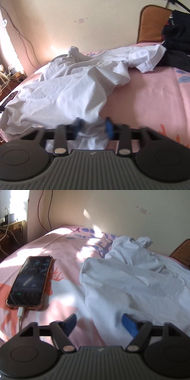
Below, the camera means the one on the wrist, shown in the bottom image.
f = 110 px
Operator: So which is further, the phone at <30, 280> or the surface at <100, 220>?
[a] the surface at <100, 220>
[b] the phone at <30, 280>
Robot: [a] the surface at <100, 220>
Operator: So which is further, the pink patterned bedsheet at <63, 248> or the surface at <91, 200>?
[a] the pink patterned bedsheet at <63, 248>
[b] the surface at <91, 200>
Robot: [b] the surface at <91, 200>
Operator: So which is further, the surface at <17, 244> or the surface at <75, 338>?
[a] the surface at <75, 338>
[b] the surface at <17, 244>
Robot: [b] the surface at <17, 244>
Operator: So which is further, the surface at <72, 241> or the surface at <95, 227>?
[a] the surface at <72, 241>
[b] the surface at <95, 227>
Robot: [b] the surface at <95, 227>
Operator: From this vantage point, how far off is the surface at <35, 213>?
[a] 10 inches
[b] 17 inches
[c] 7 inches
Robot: [b] 17 inches
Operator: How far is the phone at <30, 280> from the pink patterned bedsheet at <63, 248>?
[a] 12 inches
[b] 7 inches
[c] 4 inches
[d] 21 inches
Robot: [b] 7 inches
